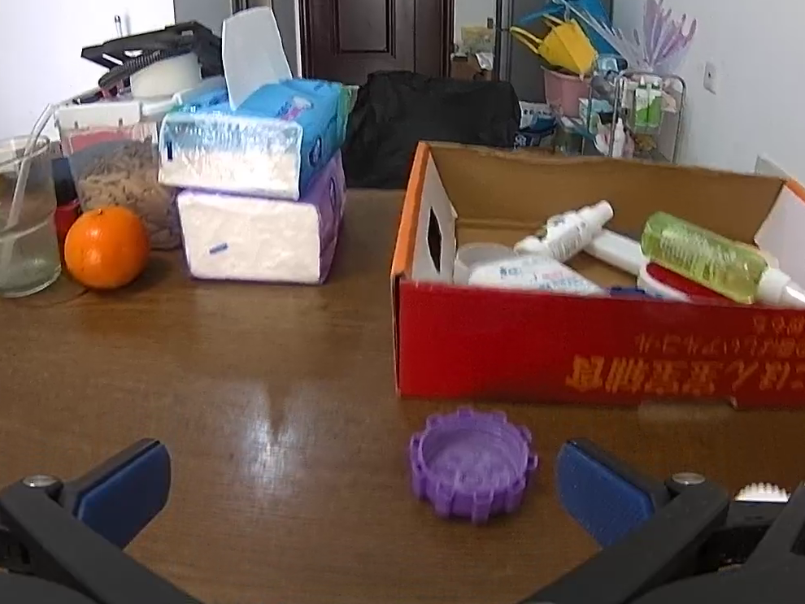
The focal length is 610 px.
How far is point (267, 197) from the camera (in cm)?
38.2
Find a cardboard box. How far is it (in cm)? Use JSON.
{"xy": [483, 344], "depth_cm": 28.0}
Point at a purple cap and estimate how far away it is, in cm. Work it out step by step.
Position in the image: (470, 458)
Edges: (409, 456), (529, 474)
Size in the image = √((529 - 409)² + (474 - 456)²) = 121 px
True size ≈ 5.0 cm
Distance = focal length × true size / size in the image = 610 × 5.0 / 121 = 25.2 cm
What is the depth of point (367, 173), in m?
1.60
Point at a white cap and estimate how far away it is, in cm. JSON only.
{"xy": [776, 289], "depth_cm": 28.9}
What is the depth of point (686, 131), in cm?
172.6
